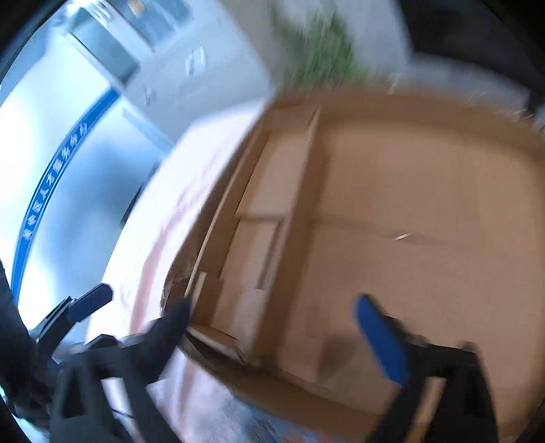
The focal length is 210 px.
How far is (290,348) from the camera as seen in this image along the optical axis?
0.603 ft

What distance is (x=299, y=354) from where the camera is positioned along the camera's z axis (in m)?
0.177

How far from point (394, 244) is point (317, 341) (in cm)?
12.3

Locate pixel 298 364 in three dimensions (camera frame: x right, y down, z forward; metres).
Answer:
(0.026, 0.127, 0.172)

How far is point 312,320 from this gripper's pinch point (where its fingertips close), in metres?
0.086

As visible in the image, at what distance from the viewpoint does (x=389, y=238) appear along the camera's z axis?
0.190 metres

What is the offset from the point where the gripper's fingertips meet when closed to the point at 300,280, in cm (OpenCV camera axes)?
(2.9, 1.3, 8.3)

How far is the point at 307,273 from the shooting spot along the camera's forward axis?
0.213 metres

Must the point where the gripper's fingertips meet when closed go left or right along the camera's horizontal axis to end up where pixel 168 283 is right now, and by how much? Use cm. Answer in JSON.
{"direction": "left", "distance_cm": 11.7}

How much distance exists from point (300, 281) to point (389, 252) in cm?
9.7

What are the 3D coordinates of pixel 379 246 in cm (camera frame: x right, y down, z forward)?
(11.0, 1.4, 19.1)

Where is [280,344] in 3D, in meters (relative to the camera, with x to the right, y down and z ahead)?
(0.009, 0.112, 0.189)

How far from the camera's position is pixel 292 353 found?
0.180 metres

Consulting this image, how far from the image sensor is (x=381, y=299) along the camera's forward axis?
16.9 centimetres

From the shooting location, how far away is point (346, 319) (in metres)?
0.175

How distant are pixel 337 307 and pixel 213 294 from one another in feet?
0.438

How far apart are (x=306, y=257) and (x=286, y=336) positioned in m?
0.085

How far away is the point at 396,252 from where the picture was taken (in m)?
0.180

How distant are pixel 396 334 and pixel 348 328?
112 millimetres

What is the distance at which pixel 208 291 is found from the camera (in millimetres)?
218
